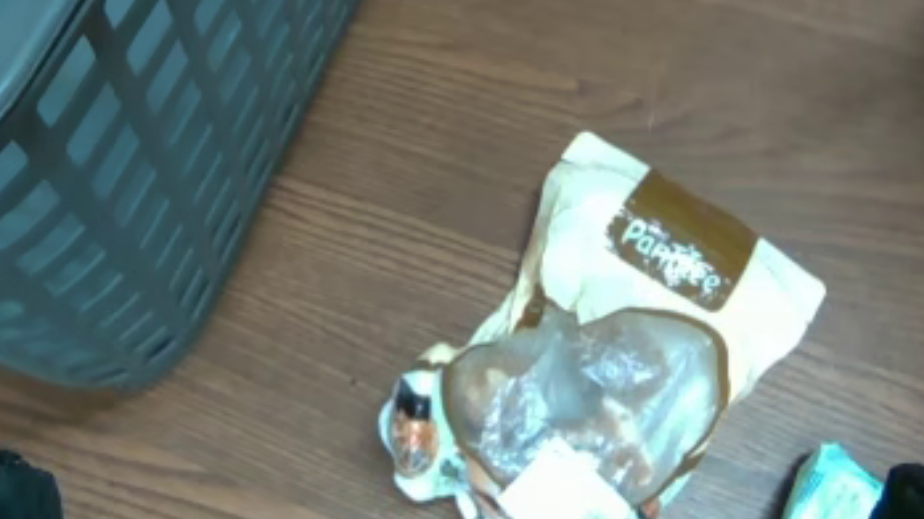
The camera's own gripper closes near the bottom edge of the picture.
Prompt: Determine the left-right offset of the brown snack bag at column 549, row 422 from the fingertips. A rough figure will do.
Response: 0.04 m right

Prompt: Still short of the brown snack bag after the jaws advance 0.1 m straight ahead? Return a boolean.
Response: True

